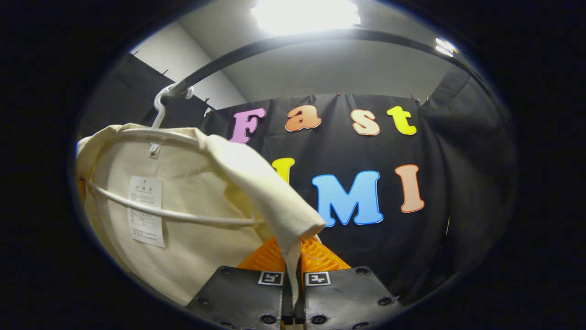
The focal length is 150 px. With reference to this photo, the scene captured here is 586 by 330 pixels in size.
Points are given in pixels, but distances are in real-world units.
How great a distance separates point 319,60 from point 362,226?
7.403ft

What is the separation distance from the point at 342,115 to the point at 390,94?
6.549ft

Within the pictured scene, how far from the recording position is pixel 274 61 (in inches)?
62.41

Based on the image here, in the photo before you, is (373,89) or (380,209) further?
(373,89)

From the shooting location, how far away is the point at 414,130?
68.5cm

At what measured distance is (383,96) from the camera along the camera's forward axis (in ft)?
2.834

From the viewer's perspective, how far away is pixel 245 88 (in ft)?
7.018

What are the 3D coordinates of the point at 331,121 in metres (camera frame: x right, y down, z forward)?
(0.227, -0.324, 0.835)

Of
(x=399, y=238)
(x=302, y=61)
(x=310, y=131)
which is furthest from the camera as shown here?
(x=302, y=61)

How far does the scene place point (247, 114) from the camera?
100.4 centimetres

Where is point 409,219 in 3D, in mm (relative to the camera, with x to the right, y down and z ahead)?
(560, 284, 511)

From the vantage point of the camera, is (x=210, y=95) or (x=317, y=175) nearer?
(x=317, y=175)

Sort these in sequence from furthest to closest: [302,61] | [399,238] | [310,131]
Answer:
1. [302,61]
2. [310,131]
3. [399,238]

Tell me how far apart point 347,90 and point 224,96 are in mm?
2027

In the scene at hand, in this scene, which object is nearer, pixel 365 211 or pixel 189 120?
pixel 365 211

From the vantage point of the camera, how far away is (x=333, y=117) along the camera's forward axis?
2.778 ft

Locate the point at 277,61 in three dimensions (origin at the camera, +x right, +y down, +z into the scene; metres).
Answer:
(-0.253, -1.777, 1.595)

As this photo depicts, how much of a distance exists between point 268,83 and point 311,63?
823 mm

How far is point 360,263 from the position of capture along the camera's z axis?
1.552ft

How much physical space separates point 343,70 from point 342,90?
44.6 cm

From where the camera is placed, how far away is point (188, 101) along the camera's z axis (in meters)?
0.886

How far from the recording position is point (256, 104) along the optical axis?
1.048 metres

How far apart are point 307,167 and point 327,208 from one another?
0.810ft
